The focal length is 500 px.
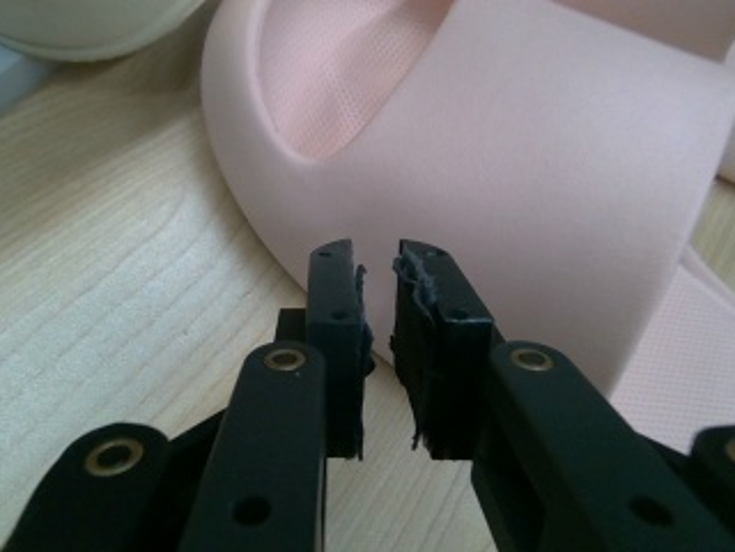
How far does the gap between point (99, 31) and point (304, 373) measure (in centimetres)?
11.8

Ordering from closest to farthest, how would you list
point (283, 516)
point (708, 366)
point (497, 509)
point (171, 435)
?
point (283, 516), point (497, 509), point (171, 435), point (708, 366)

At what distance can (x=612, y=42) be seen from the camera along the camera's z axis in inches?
4.98

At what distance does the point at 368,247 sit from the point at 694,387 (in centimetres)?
11.7

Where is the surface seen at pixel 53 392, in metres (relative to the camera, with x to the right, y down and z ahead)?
(-0.080, 0.030, 0.121)

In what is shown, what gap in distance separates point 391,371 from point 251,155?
0.076m

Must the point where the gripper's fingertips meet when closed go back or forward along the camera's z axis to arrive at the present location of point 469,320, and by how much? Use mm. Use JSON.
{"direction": "back", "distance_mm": 37}

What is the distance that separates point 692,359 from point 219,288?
0.486 feet

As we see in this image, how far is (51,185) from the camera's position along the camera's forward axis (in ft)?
0.446

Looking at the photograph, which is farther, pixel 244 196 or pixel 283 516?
pixel 244 196

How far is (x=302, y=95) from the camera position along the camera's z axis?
0.152 m

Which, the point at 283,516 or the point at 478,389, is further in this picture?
the point at 478,389

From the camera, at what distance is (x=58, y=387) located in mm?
121

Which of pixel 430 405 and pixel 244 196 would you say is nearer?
pixel 430 405

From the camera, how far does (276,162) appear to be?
12.9 cm

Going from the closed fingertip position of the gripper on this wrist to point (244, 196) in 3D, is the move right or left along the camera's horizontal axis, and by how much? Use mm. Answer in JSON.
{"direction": "left", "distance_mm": 35}

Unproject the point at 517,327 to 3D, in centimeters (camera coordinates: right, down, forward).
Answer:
(3.0, 1.0, 10.2)

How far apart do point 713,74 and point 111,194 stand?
0.156m

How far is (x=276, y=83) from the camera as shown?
0.143 m

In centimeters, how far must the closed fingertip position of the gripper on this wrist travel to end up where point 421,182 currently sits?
3.2

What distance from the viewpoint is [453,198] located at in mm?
118

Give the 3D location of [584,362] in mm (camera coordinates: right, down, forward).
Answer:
(41, 16, 98)

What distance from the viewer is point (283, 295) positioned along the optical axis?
15.1 centimetres

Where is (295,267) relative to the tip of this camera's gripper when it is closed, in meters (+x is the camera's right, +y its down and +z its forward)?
(-0.021, -0.010, 0.026)

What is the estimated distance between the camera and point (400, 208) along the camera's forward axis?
10.6cm

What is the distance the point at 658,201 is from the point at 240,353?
108 millimetres

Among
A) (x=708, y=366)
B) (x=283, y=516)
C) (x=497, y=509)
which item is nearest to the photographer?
(x=283, y=516)
